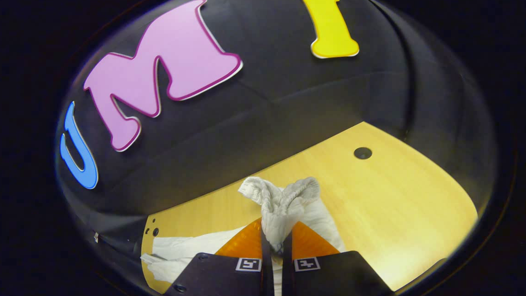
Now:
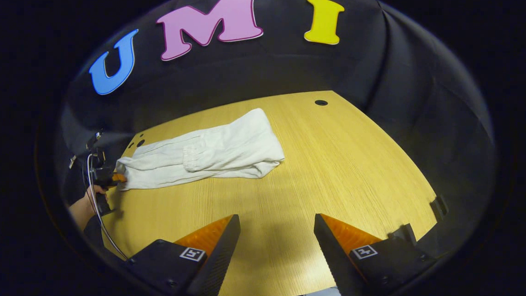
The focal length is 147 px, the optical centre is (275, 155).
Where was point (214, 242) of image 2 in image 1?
on the gripper
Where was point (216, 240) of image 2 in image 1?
on the gripper
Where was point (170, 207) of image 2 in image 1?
out of view
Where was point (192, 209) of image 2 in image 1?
out of view
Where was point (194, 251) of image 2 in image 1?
on the gripper
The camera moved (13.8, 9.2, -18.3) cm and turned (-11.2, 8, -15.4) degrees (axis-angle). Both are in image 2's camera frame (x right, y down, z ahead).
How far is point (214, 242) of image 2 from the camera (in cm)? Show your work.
Same point in image 1: it moves with the camera, so can't triangulate
Depth: about 8.7 cm
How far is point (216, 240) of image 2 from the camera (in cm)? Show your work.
Same point in image 1: it moves with the camera, so can't triangulate
Depth: about 9.2 cm
